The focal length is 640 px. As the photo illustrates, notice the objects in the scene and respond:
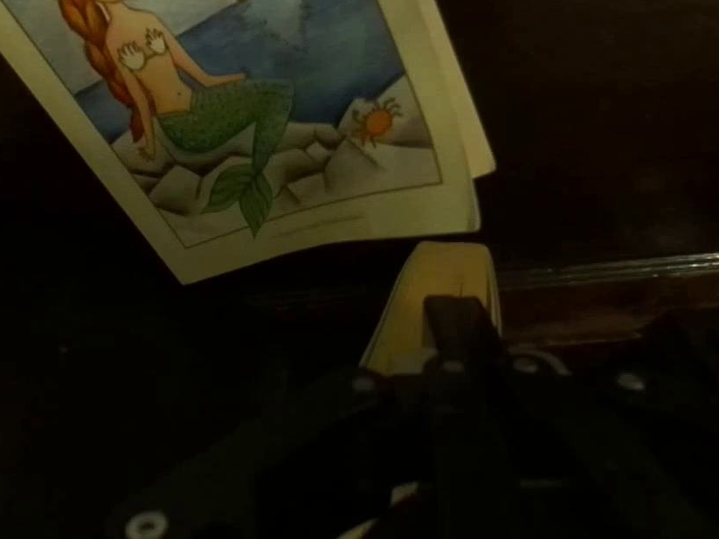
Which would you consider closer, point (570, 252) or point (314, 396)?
point (314, 396)

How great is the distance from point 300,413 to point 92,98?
145 mm

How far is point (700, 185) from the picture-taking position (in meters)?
0.240

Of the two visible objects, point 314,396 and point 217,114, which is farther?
point 217,114

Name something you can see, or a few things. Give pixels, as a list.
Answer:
- blue book [445, 273]

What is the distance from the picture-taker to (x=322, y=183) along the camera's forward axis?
0.207 metres

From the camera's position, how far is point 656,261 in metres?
0.259

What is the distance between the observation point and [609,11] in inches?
8.00

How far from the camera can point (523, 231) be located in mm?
253

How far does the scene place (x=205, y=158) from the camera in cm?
21.1

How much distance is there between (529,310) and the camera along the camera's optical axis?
0.271 m

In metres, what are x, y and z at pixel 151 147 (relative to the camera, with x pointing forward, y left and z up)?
(0.212, 0.070, 0.041)

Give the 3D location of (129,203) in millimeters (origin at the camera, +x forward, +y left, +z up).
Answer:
(228, 83, 24)

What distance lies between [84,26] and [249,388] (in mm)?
138

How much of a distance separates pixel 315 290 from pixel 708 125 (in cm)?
15.8

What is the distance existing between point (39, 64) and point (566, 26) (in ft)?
0.552

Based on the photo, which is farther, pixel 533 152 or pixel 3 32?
pixel 533 152

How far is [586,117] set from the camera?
0.738 feet
